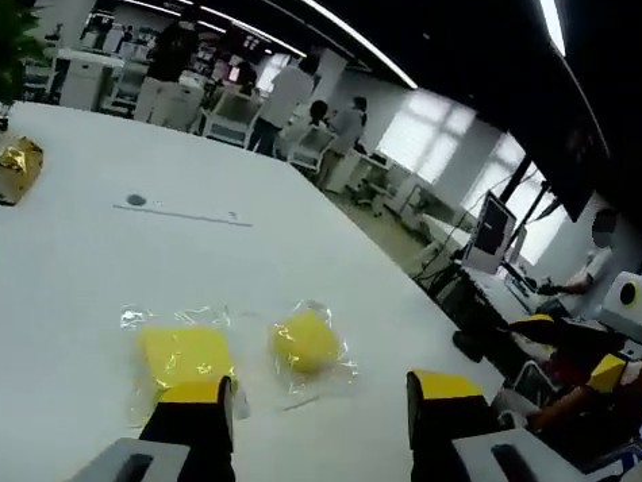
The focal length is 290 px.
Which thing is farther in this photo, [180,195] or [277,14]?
[277,14]

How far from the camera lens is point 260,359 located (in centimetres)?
32.5

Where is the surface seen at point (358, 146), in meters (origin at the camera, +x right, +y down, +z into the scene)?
(0.661, -1.654, 4.791)

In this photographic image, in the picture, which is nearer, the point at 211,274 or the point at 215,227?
the point at 211,274

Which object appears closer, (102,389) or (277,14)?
(102,389)

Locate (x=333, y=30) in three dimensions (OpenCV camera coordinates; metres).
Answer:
(0.246, -4.250, 4.626)

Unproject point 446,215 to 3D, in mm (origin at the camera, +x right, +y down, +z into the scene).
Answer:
(2141, -442, 4540)

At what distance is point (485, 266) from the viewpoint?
0.90 metres

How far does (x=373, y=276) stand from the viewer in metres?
0.70

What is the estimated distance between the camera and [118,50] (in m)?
3.27

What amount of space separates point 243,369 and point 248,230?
0.34 metres

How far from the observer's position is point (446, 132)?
4.75m

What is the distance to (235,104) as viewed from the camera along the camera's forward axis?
8.141ft

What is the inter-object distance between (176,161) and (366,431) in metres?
0.76

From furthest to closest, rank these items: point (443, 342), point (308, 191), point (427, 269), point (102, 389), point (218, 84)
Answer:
point (427, 269) > point (218, 84) > point (308, 191) > point (443, 342) > point (102, 389)

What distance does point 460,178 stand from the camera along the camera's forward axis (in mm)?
4534

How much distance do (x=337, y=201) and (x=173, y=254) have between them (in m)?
3.90

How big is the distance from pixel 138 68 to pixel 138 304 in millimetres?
3106

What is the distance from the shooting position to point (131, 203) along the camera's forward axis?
439mm

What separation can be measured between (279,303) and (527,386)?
5.261 feet

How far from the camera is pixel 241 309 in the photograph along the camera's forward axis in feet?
1.26

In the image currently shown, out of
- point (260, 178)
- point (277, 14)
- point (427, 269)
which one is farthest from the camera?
point (277, 14)

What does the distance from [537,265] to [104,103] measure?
6082 mm
